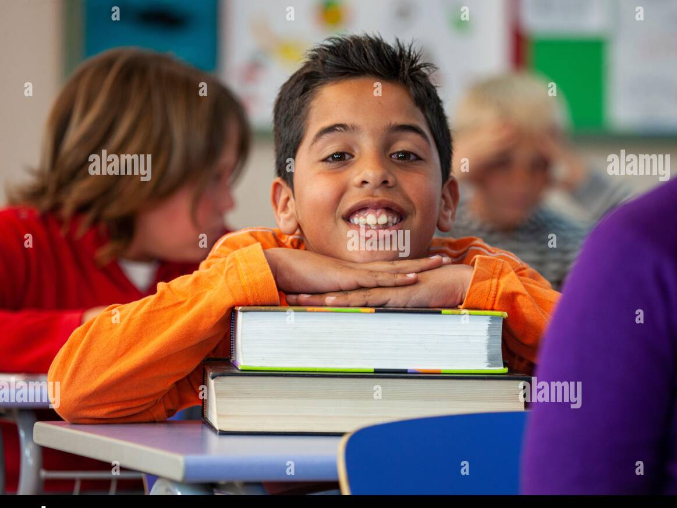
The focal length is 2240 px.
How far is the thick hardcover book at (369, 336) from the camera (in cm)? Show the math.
Opposite edges: (230, 338), (501, 342)
Actual size ≈ 20.2 cm
Size in the image = √((501 − 230)² + (342 − 338)²) = 271 px
Depth = focal length × actual size / size in the image = 2240 × 20.2 / 271 = 167.0 cm
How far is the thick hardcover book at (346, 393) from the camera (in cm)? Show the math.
Opposite edges: (202, 395), (525, 409)
Actual size ≈ 24.1 cm
Size in the image = √((525 − 202)² + (409 − 395)²) = 323 px
Depth = focal length × actual size / size in the image = 2240 × 24.1 / 323 = 167.1 cm
